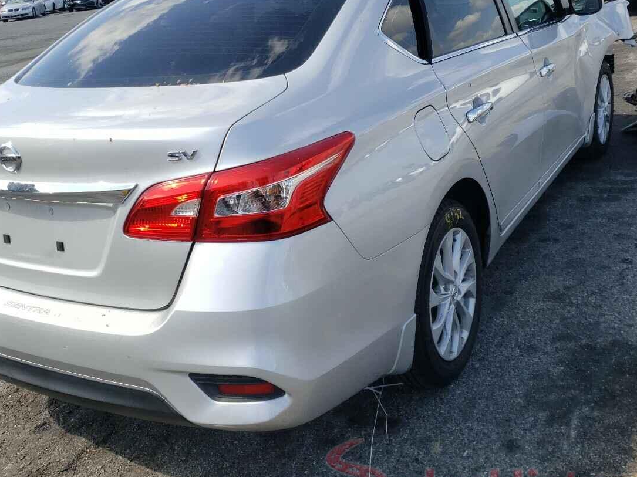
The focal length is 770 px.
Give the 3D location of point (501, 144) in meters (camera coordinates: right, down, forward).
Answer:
(0.81, -0.42, 3.40)

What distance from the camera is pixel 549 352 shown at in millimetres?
3328

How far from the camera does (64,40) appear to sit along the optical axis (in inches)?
136

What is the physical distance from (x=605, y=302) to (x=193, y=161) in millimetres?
2377

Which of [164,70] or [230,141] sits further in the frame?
[164,70]

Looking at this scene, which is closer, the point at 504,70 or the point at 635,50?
the point at 504,70

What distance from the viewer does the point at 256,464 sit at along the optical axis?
282 cm

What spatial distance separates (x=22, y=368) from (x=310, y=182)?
3.85 ft

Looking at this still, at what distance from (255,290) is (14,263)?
901 mm

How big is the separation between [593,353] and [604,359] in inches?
2.5

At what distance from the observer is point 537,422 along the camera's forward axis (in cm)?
287

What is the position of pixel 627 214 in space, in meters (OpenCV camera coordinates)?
(1.89, -0.15, 4.77)

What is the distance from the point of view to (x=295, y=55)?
8.56 ft

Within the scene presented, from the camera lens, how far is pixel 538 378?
3.14 metres

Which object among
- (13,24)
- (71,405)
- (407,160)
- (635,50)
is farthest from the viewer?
(13,24)

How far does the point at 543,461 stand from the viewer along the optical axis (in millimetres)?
2668

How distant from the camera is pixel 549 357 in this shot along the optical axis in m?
3.29

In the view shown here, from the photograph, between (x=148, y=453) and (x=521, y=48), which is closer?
(x=148, y=453)

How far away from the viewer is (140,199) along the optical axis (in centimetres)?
219

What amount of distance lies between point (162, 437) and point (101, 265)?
38.7 inches

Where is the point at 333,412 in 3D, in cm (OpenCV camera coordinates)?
(6, 68, 307)

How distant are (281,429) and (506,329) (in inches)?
59.6

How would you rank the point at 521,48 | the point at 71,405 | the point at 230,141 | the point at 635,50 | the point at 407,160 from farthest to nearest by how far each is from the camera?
the point at 635,50 > the point at 521,48 > the point at 71,405 > the point at 407,160 > the point at 230,141
